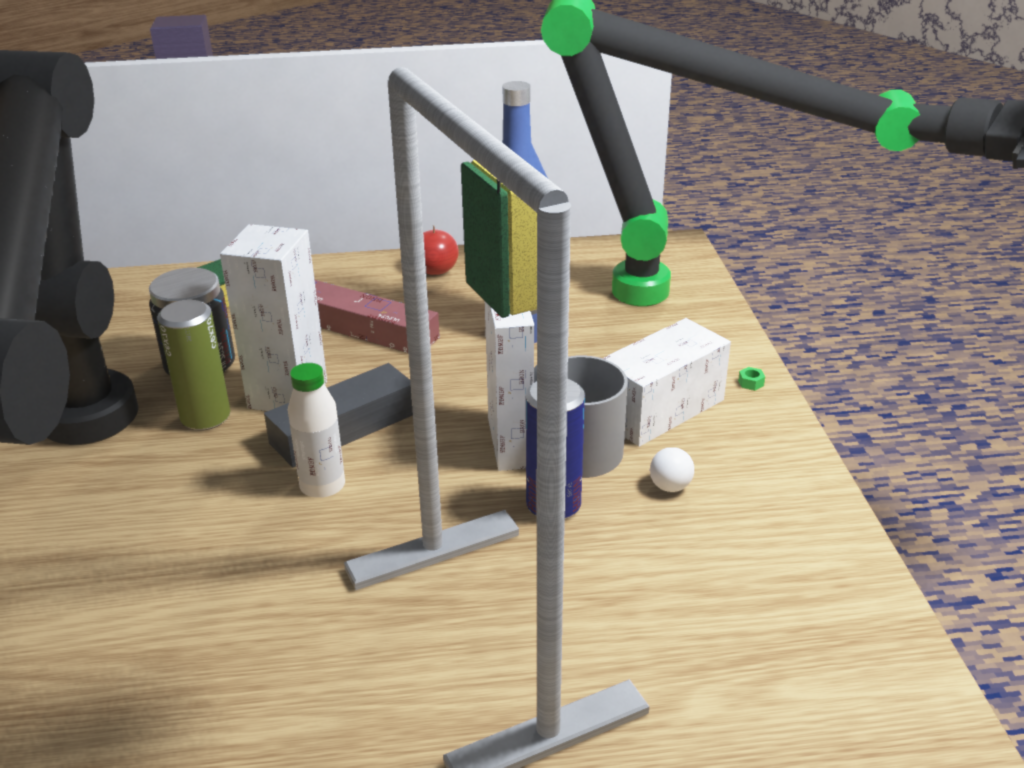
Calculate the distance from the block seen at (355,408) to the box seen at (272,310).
About 130 mm, straight-line.

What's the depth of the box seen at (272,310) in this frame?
I'd estimate 1112 mm.

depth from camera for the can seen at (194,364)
I'd estimate 1113 mm.

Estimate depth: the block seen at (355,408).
Looks like 1125 mm.

